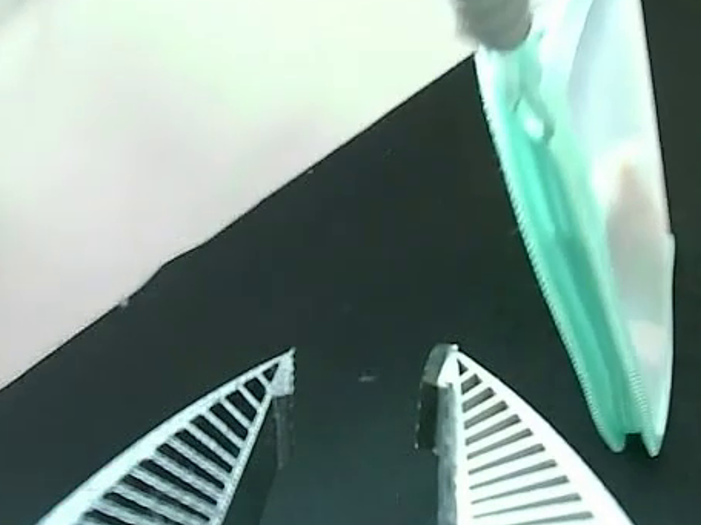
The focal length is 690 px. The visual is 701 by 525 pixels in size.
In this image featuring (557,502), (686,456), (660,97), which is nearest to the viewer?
(557,502)

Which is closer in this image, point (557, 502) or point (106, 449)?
point (557, 502)

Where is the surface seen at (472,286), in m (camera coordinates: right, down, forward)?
(0.071, 0.014, 0.399)

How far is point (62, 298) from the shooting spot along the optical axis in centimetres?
52.2

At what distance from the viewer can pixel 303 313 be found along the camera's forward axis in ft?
1.494

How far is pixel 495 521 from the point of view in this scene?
0.291 ft

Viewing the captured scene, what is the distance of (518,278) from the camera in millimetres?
387

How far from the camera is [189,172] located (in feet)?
1.663

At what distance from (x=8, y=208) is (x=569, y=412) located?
0.379 m

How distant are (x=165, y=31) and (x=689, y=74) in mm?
324

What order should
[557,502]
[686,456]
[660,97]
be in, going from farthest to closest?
[660,97] > [686,456] > [557,502]

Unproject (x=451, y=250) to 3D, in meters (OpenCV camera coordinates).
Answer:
(0.062, -0.007, 0.424)

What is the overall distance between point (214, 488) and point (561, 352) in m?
0.277

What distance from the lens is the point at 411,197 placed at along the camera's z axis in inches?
18.55

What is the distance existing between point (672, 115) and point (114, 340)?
41.8 centimetres

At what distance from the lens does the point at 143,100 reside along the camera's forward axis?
467 mm

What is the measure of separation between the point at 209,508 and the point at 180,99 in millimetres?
418

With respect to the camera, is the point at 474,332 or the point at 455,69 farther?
the point at 455,69

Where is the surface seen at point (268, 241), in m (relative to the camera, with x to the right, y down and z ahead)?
(-0.061, -0.015, 0.517)

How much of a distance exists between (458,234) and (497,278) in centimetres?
4.8

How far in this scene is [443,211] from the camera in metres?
0.448

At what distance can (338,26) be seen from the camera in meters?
0.495

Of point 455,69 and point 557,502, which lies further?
point 455,69
